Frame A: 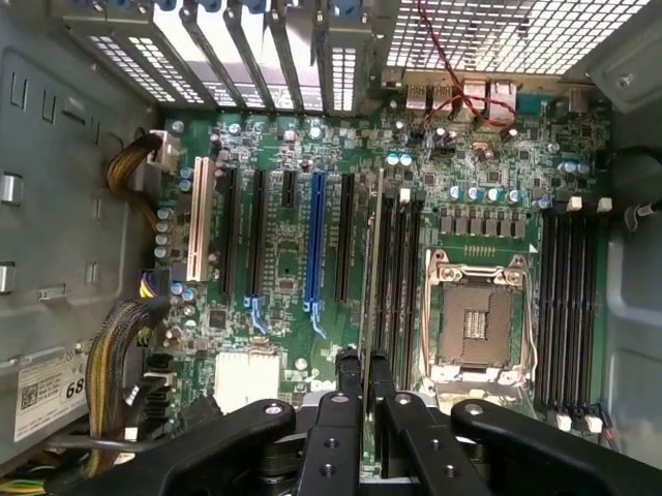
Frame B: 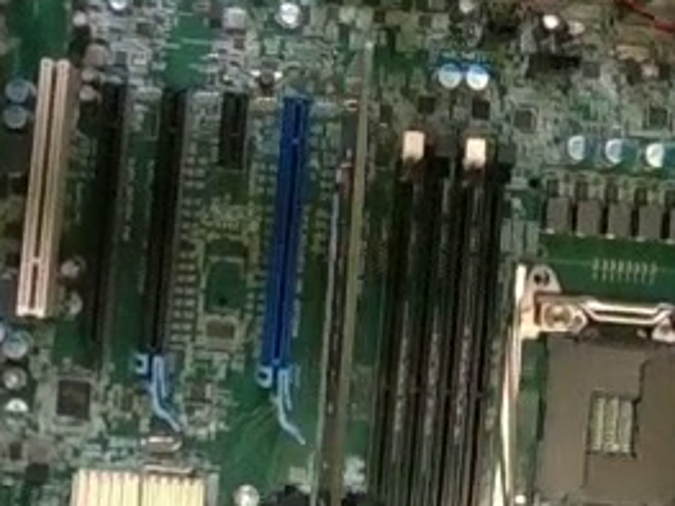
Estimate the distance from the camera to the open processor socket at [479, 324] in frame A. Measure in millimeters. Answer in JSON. {"value_mm": 285}
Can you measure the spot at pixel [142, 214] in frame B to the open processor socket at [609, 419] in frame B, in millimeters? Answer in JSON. {"value_mm": 173}
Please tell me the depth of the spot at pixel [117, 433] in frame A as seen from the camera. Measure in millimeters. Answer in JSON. {"value_mm": 217}
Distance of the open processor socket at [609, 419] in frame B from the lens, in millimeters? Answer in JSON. {"value_mm": 351}
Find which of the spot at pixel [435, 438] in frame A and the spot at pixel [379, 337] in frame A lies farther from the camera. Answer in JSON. {"value": "spot at pixel [379, 337] in frame A"}
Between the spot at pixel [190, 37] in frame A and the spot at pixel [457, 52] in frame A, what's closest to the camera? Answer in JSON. {"value": "spot at pixel [190, 37] in frame A"}
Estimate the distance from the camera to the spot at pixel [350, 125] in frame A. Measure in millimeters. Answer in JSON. {"value_mm": 293}
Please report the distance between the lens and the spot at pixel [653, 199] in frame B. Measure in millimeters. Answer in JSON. {"value_mm": 355}
